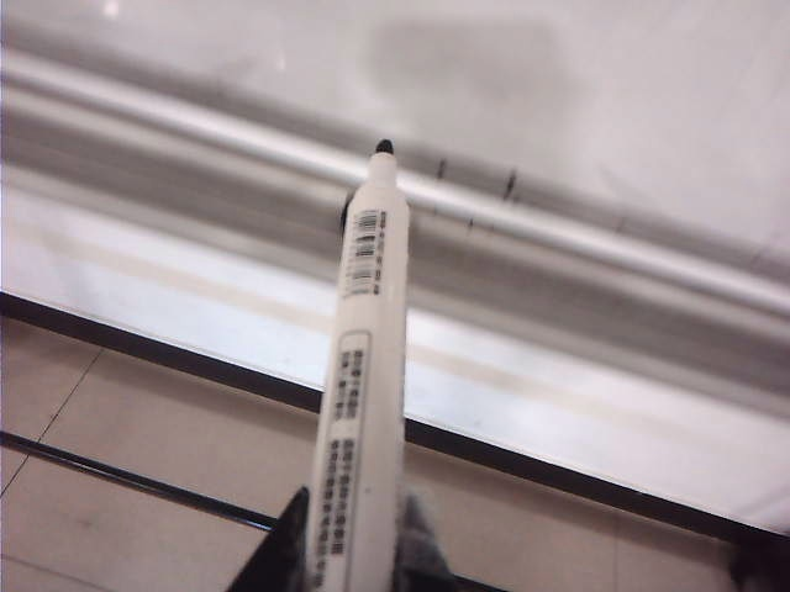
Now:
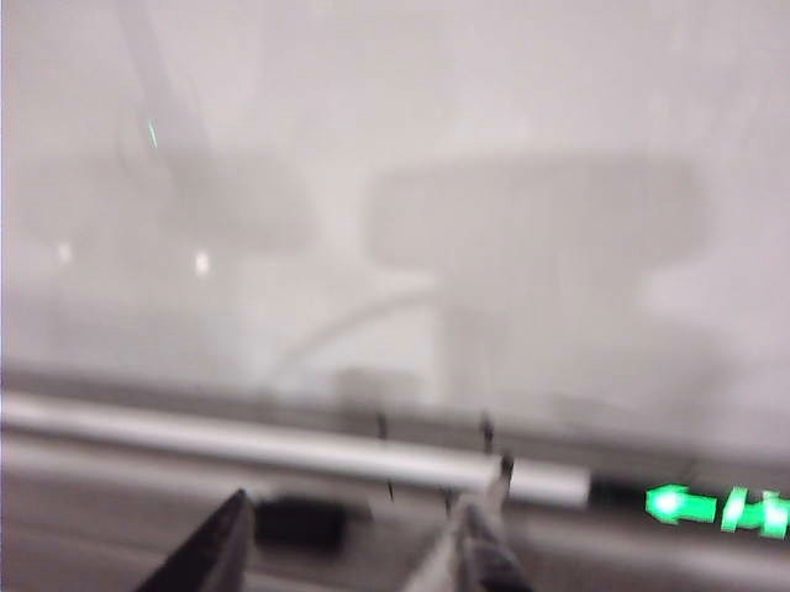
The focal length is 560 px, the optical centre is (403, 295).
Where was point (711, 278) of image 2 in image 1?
[693, 100]
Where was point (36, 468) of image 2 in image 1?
[155, 148]
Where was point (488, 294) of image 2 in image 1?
[560, 82]
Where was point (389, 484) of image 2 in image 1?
[432, 208]
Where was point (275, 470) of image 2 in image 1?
[351, 185]
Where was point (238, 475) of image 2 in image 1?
[323, 183]
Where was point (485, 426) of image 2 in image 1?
[514, 177]
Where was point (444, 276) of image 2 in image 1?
[539, 63]
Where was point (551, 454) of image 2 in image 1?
[549, 203]
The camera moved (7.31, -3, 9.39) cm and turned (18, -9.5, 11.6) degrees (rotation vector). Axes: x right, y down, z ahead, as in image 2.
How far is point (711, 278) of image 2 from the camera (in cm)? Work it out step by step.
Match in image 1: (693, 100)
Lens distortion: small
Without the rotation = (693, 100) rotated by (-18, 9.5, -11.6) degrees = (764, 209)
Disparity in y = 209 − 278 = -69 px
Pixels from centre = 209 − 295 = -86 px
Depth = (focal length × move down − pixels from centre × move ahead) / disparity = (560 × (-3) − (-86) × 9.39) / (-69) = (-1680 − (-807.54)) / (-69) = -872.46 / (-69) = 12.6 cm
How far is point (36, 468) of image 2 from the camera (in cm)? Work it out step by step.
Match in image 1: (155, 148)
Lens distortion: small
Without the rotation = (155, 148) rotated by (-18, 9.5, -11.6) degrees = (258, 369)
Disparity in x = 258 − 36 = 222 px
Pixels from centre = 258 − 403 = -145 px
Depth = (focal length × move right − pixels from centre × move ahead) / disparity = (560 × 7.31 − (-145) × 9.39) / 222 = (4093.6 − (-1361.55)) / 222 = 5455.15 / 222 = 24.6 cm
